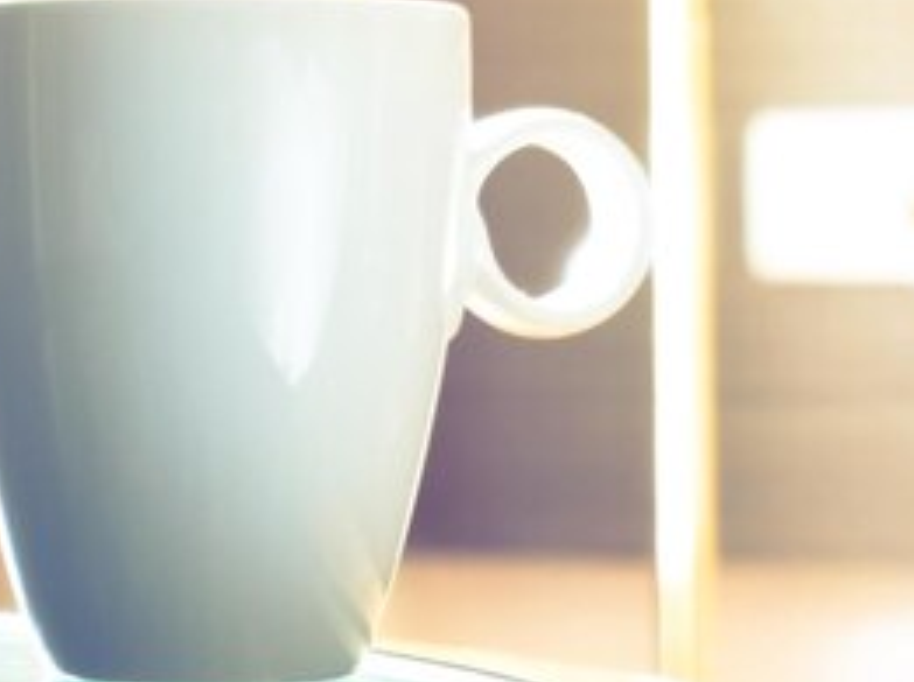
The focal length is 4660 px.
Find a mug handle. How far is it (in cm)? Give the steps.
Position in the image: (597, 250)
Endpoints: (548, 334), (565, 110)
Apparent span = √((565 − 548)² + (334 − 110)²) = 225 px
Actual span ≈ 3.7 cm
Depth = focal length × actual span / apparent span = 4660 × 3.7 / 225 = 76.6 cm
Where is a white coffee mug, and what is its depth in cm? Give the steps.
Position in the image: (225, 302)
Endpoints: (141, 680), (295, 1)
Apparent span = √((295 − 141)² + (680 − 1)²) = 696 px
Actual span ≈ 10.8 cm
Depth = focal length × actual span / apparent span = 4660 × 10.8 / 696 = 72.3 cm
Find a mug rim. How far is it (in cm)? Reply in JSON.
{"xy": [190, 1], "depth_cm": 71.0}
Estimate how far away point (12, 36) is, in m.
0.721
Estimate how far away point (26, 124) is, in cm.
71.9
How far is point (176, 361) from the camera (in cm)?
71.5
